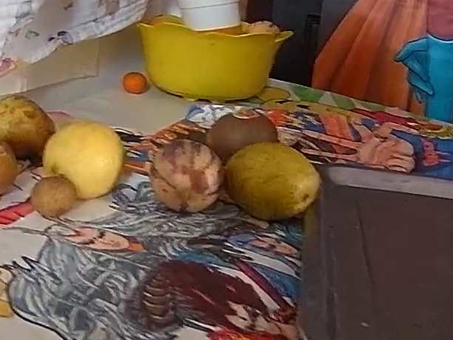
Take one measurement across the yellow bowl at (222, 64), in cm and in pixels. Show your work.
Real size ≈ 17.2 cm
Edges: (144, 53), (270, 69)
Size in the image = √((270 − 144)² + (69 − 53)²) = 127 px
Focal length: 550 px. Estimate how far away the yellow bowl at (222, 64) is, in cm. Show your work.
Depth = focal length × real size / size in the image = 550 × 17.2 / 127 = 74.5 cm
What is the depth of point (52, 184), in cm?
35.3
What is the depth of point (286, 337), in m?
0.248
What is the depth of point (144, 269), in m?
0.294
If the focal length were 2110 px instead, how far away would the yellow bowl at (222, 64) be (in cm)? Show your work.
Depth = focal length × real size / size in the image = 2110 × 17.2 / 127 = 285.8 cm
